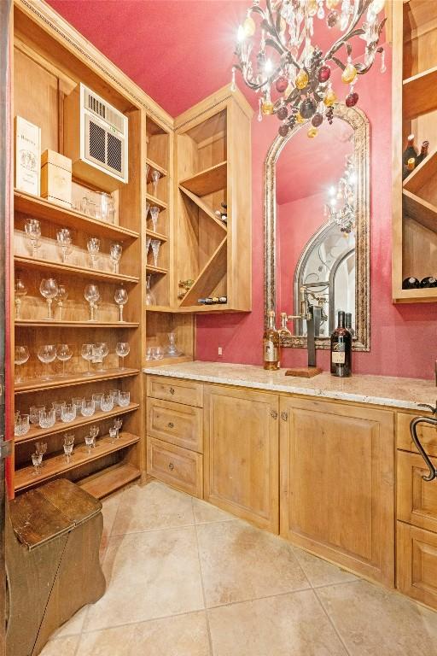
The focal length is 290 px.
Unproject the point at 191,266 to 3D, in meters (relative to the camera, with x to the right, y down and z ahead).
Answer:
(-0.26, -0.58, 2.75)

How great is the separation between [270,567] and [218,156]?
307 cm

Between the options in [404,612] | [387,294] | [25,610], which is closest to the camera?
[25,610]

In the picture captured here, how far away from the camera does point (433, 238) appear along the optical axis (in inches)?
67.8

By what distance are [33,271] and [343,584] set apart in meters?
2.48

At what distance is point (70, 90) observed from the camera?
6.76ft

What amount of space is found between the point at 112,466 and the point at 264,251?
2.16 metres

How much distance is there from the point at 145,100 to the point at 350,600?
343cm

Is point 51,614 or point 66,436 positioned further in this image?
point 66,436

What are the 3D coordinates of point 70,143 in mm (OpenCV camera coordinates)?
(-1010, -1261, 1960)

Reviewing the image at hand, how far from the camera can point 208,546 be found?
1.64 m

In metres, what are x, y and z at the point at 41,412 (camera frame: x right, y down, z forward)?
(-1.08, 0.51, 1.75)

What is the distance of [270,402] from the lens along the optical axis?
166 centimetres

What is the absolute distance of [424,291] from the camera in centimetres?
151

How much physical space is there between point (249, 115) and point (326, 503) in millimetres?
2898

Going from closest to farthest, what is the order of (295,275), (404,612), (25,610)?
(25,610), (404,612), (295,275)

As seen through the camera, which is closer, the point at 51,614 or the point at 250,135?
the point at 51,614

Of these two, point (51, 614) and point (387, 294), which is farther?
point (387, 294)

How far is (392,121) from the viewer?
5.48 feet

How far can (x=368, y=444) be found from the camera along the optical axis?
1364 millimetres

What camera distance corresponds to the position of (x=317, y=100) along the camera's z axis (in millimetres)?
1333

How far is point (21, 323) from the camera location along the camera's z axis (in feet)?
5.20

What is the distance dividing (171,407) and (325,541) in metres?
1.23
